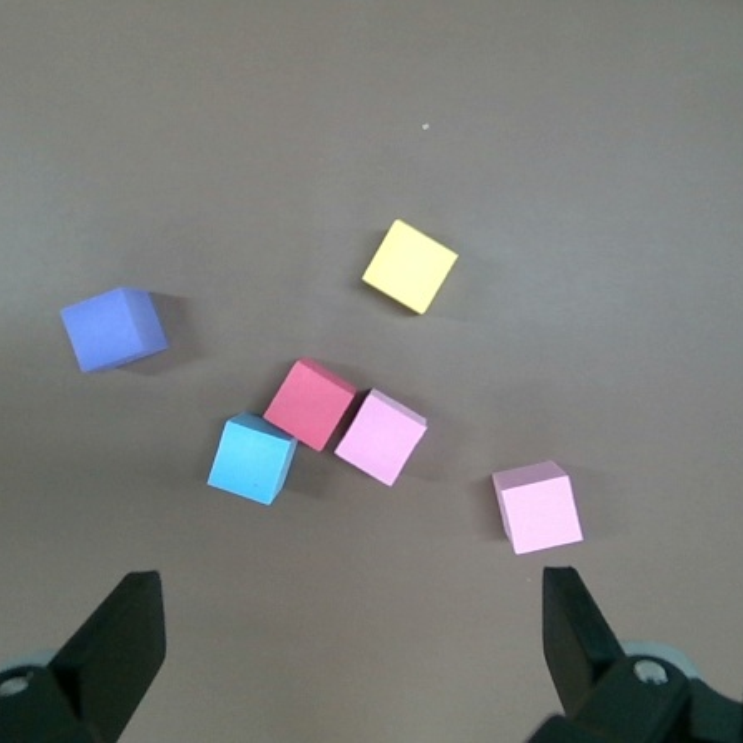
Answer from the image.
I'm trying to figure out the layout here. Is the red block located at x=309, y=406 on the left or the right of the pink block located at x=537, y=509 in the photo?
Answer:
left
Is the red block located at x=309, y=406 narrow enough to fit in a gripper that opens to 10 centimeters? Reply YES or NO.
Answer:
YES
When the pink block located at x=537, y=509 is moved to the light blue block located at x=253, y=456, does it go right or left in the photo?
Answer:
left
Check this for me: is the pink block located at x=537, y=509 narrower than 10 centimeters? Reply YES or NO.
Answer:
YES
